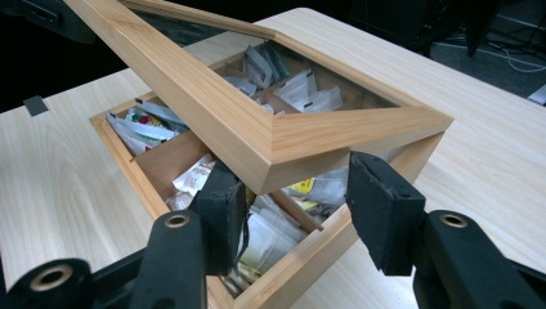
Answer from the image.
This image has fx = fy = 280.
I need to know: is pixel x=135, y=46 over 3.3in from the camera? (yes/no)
yes
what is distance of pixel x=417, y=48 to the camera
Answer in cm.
161.3cm
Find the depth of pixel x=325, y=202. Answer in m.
0.220m
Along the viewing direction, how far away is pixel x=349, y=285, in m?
0.229m
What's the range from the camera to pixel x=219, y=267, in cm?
7.2cm
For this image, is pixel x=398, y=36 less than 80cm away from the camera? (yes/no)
no
